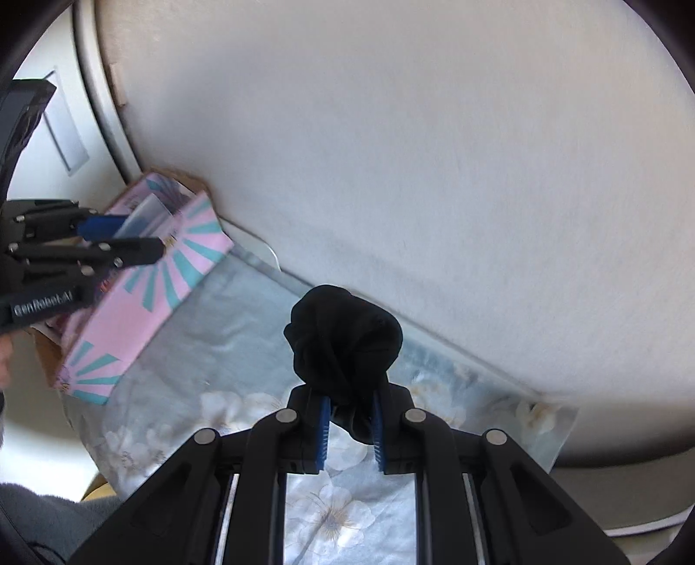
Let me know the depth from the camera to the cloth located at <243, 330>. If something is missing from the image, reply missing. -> 29.1cm from the camera.
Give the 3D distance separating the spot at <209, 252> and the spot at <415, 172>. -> Straight line: 27.5cm.
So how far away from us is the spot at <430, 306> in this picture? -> The depth is 26.4cm.
